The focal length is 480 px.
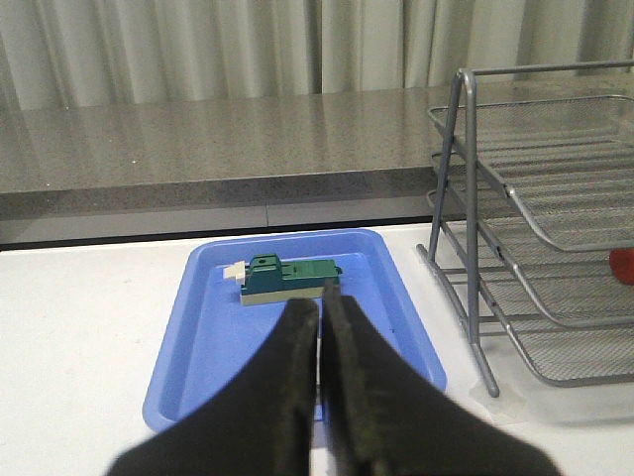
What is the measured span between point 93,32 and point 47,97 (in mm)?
209

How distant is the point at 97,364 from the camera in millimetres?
508

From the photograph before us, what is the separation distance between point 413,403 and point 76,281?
0.679m

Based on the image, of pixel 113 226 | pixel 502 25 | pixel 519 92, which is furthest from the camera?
pixel 502 25

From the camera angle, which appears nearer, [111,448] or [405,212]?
[111,448]

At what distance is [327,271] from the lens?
1.920 feet

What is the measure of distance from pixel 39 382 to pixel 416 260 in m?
0.458

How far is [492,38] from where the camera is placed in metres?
1.240

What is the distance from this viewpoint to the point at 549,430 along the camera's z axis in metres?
0.405

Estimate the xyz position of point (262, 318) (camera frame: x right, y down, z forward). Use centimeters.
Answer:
(-6.4, 11.7, 55.5)

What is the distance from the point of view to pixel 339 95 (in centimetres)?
121.8

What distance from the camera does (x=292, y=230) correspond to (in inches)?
30.20

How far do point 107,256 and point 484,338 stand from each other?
20.82 inches

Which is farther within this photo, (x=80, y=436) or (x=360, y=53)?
(x=360, y=53)

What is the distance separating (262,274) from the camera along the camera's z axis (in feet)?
1.853

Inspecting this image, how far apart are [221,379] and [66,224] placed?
1.364 ft

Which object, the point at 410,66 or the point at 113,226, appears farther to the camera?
the point at 410,66

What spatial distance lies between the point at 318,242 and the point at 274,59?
0.719m

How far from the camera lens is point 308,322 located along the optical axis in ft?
0.342

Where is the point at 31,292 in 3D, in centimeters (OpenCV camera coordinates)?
(-37.4, 9.9, 64.0)

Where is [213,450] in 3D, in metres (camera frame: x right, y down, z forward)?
(-0.013, 0.028, 0.059)

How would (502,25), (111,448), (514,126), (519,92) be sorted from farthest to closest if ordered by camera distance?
1. (502,25)
2. (519,92)
3. (514,126)
4. (111,448)

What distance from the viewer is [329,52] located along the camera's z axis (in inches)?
47.68
